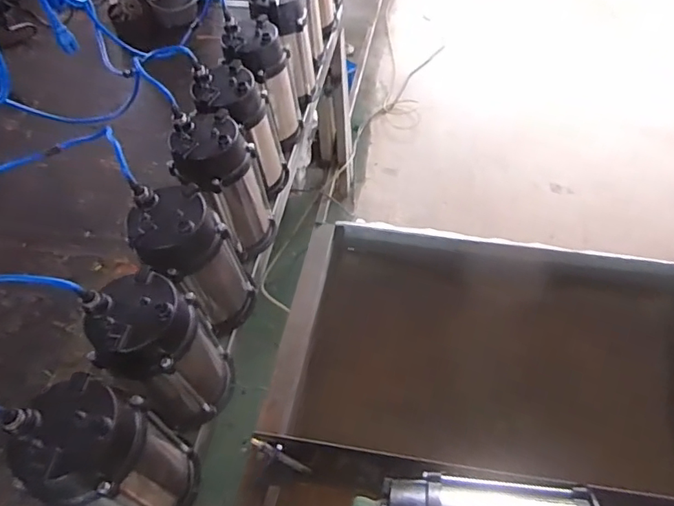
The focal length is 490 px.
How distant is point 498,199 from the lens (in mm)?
1998

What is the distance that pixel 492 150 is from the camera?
2.08 metres

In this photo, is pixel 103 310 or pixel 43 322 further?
pixel 43 322

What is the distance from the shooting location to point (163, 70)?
116.0 centimetres

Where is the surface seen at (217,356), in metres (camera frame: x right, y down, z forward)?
(-0.184, 0.161, 0.792)

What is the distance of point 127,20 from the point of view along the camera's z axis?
4.526ft

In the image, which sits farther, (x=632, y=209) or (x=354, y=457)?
(x=632, y=209)

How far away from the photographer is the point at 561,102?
2132mm

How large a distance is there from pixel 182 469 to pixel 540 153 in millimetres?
1859

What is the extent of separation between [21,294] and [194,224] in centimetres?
49.0

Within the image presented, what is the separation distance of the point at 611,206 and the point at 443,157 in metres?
0.70

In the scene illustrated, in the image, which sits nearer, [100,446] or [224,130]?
[100,446]

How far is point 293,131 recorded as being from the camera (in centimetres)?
112.7

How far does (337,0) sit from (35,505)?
4.400 feet

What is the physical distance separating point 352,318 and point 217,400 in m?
0.31

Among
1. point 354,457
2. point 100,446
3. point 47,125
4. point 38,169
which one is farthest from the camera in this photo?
point 47,125

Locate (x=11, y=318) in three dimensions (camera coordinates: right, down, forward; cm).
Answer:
(-57.6, 11.4, 92.7)

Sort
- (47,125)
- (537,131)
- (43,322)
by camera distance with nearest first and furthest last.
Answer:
(43,322) → (47,125) → (537,131)

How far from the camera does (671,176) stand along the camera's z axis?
177.7 centimetres

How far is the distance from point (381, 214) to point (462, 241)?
3.527ft

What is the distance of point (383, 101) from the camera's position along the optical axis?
7.685ft

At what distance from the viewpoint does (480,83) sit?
2.32m

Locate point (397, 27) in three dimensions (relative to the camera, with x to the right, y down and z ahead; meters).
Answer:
(0.337, -1.237, 2.662)
